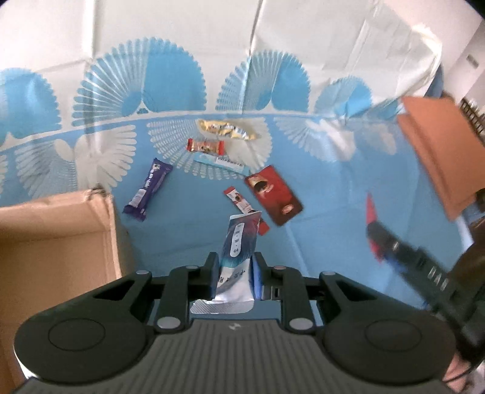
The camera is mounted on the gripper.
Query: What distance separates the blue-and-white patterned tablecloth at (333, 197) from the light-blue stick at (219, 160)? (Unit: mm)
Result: 262 mm
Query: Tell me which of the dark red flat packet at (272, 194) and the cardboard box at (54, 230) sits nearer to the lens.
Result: the cardboard box
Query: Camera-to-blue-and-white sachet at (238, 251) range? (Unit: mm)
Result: 143 mm
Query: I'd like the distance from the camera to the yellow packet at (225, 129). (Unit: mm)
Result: 459 mm
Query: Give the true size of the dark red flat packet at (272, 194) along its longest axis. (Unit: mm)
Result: 111 mm
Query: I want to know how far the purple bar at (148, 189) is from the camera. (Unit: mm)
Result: 363 mm
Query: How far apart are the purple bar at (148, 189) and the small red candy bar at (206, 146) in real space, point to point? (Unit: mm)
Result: 145 mm
